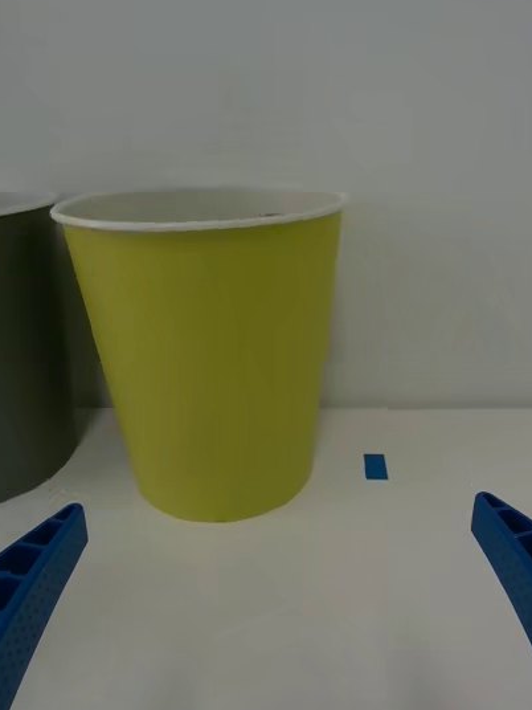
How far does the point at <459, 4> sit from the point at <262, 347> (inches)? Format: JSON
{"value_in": 12.4}

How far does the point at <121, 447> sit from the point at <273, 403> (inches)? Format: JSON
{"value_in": 8.0}

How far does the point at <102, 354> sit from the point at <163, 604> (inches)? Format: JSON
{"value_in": 6.8}

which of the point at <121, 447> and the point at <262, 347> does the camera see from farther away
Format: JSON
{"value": "point at <121, 447>"}

